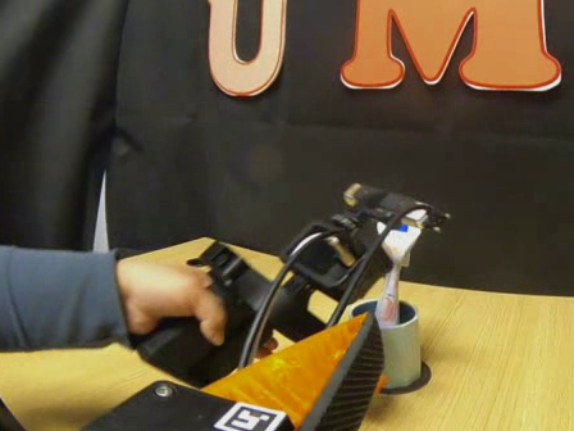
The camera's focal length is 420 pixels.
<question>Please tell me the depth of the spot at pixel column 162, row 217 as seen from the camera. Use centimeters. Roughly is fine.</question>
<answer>~107 centimeters</answer>
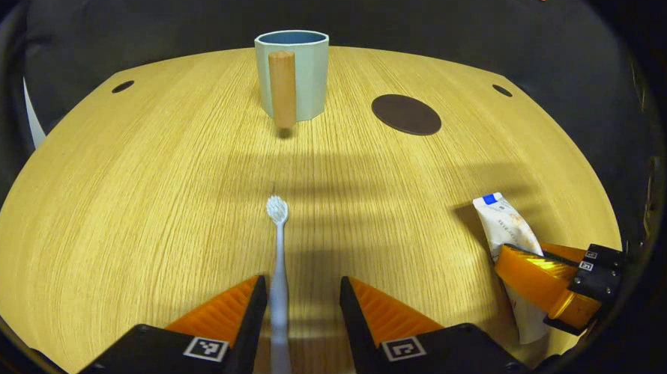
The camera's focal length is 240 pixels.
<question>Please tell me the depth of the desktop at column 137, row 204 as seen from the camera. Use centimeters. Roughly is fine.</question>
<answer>~18 centimeters</answer>
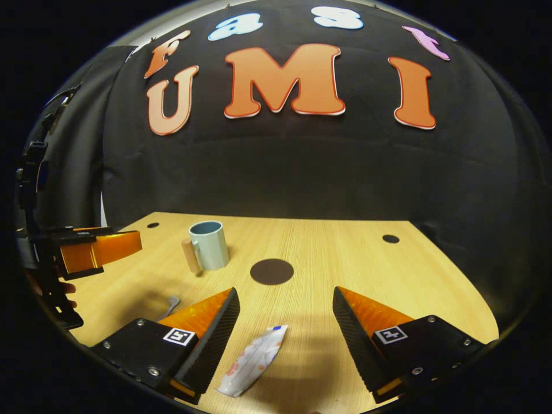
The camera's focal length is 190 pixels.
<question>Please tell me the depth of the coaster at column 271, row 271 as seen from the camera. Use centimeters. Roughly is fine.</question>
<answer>~33 centimeters</answer>
